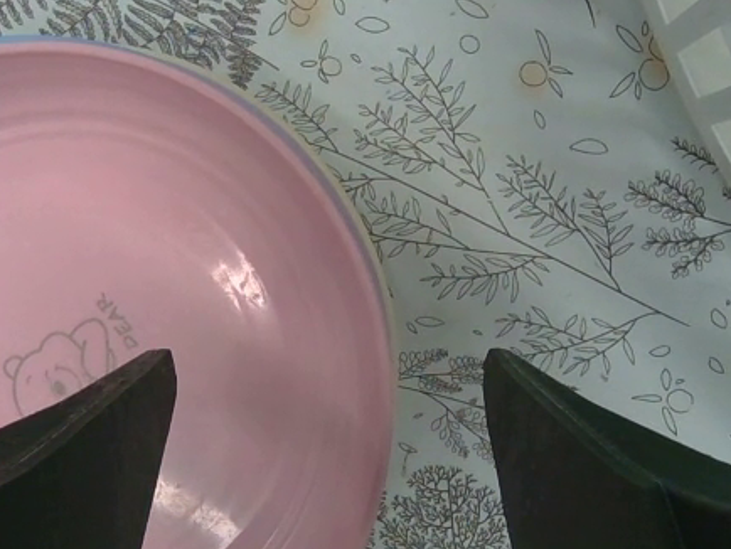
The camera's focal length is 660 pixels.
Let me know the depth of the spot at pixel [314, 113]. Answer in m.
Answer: Roughly 0.220 m.
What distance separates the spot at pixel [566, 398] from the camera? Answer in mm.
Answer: About 113 mm.
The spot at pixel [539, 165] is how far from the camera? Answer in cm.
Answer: Somewhere near 21.6 cm.
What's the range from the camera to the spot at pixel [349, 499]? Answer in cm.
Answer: Roughly 18.1 cm.
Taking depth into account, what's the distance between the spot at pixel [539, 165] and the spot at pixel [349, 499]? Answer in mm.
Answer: ~119 mm
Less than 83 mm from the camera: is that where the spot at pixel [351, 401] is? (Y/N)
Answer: N
